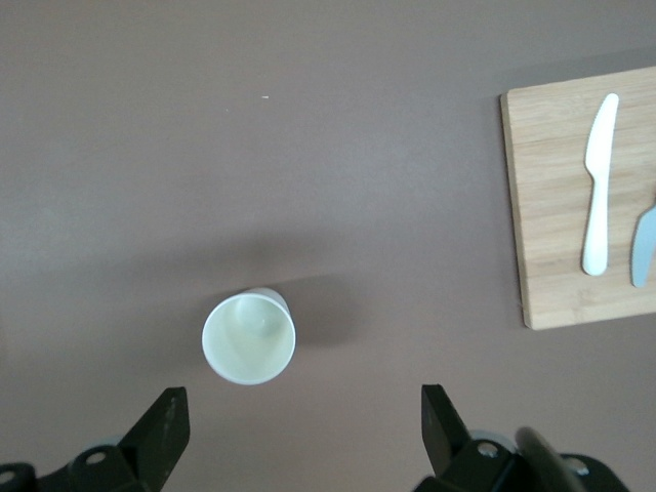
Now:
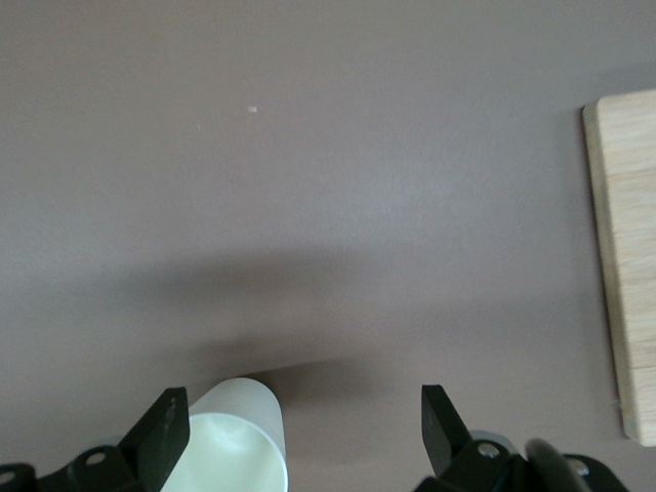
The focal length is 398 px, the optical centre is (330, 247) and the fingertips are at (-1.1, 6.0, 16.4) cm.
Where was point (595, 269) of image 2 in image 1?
[507, 211]
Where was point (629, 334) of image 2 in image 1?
[526, 254]
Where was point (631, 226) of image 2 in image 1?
[529, 179]
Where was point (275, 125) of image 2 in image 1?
[281, 109]
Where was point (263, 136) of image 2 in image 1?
[273, 117]
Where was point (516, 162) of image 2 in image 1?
[453, 134]
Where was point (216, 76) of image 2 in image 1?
[239, 72]
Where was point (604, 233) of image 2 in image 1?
[512, 184]
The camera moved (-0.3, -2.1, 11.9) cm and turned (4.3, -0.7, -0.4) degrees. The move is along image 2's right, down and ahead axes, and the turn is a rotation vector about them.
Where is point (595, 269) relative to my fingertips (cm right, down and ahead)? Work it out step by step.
Same point in image 1: (507, 211)
Lens distortion: small
Without the rotation = (507, 211) rotated by (-4.3, 0.7, 0.4) degrees = (512, 242)
Disparity in x = 512 − 595 = -83 px
Pixels from centre = 512 − 330 = 182 px
Depth = (focal length × move right − pixels from centre × move ahead) / disparity = (398 × (-0.3) − 182 × 11.9) / (-83) = (-119.4 − 2165.8) / (-83) = -2285.2 / (-83) = 27.5 cm
Right of the camera ≈ 18.5 cm
Down from the camera ≈ 1.5 cm
Offset = (right, down, depth) − fingertips = (18.5, 1.5, 27.5) − (-1.1, 6.0, 16.4) = (19.6, -4.5, 11.1) cm
Between the fingers? no
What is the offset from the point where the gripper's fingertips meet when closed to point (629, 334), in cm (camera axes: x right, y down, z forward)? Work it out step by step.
Same point in image 1: (526, 254)
Lens distortion: small
Without the rotation = (526, 254) rotated by (-4.3, 0.7, 0.4) degrees = (533, 286)
Disparity in x = 533 − 629 = -96 px
Pixels from centre = 533 − 330 = 203 px
Depth = (focal length × move right − pixels from centre × move ahead) / disparity = (398 × (-0.3) − 203 × 11.9) / (-96) = (-119.4 − 2415.7) / (-96) = -2535.1 / (-96) = 26.4 cm
Right of the camera ≈ 20.1 cm
Down from the camera ≈ 5.9 cm
Offset = (right, down, depth) − fingertips = (20.1, 5.9, 26.4) − (-1.1, 6.0, 16.4) = (21.2, -0.1, 10.0) cm
Between the fingers? no
